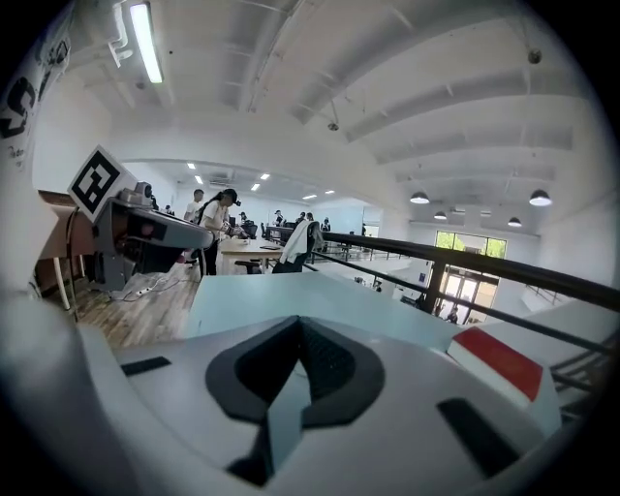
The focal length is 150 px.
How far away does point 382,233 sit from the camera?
4.954 meters

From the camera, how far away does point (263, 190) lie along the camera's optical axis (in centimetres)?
528.2

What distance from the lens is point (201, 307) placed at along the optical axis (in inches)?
16.25

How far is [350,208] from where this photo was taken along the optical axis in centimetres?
548.9

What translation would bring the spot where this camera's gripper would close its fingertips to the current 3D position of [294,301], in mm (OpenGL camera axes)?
(-25, -167, -452)

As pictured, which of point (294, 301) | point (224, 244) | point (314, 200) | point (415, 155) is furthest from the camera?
point (314, 200)

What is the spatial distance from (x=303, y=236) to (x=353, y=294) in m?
0.669

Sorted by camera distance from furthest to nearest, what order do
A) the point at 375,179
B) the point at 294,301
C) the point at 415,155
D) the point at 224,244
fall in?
1. the point at 375,179
2. the point at 415,155
3. the point at 224,244
4. the point at 294,301

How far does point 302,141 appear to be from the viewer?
3.008 metres

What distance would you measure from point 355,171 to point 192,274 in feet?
15.946

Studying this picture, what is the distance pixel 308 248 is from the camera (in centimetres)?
114.6

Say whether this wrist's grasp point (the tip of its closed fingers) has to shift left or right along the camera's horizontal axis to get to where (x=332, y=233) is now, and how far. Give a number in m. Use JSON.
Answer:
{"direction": "right", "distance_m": 0.282}

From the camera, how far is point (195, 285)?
2.096 metres

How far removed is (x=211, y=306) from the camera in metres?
0.429

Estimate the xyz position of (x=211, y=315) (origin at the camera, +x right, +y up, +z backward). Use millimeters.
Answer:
(-282, -213, -385)

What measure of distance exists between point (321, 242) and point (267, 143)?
2.655 metres

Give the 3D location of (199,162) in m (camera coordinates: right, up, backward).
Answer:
(-1.957, 1.586, -2.186)

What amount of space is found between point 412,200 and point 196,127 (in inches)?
209.91

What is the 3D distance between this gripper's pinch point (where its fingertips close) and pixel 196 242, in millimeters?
152

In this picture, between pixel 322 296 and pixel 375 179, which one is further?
pixel 375 179

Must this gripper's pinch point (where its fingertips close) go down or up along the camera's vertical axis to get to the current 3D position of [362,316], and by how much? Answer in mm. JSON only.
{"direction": "down", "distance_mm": 199}

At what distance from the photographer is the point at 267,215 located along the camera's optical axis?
553.2 centimetres

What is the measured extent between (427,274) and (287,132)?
760.1 cm

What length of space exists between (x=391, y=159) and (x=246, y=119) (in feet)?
13.803

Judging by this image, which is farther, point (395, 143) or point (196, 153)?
point (395, 143)

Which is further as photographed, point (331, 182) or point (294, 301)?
point (331, 182)

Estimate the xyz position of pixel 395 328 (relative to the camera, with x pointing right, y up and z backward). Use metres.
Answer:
(0.303, -0.271, -0.395)
